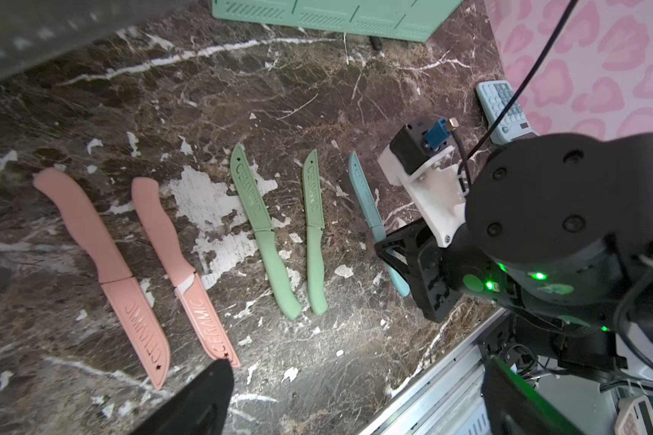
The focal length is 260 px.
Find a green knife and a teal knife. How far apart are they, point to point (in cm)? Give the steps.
Green knife: pixel (244, 183), depth: about 24.9 cm
Teal knife: pixel (359, 181), depth: about 32.0 cm
Difference across the image: about 11.2 cm
Depth difference = 32.0 - 24.9 = 7.1 cm
Distance = sqrt(difference across the image^2 + depth difference^2) = sqrt(11.2^2 + 7.1^2) = 13.3 cm
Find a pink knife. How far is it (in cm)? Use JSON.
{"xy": [85, 225], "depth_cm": 18.8}
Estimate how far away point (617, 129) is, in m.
0.526
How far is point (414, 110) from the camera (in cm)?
39.6
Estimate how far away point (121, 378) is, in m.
0.192
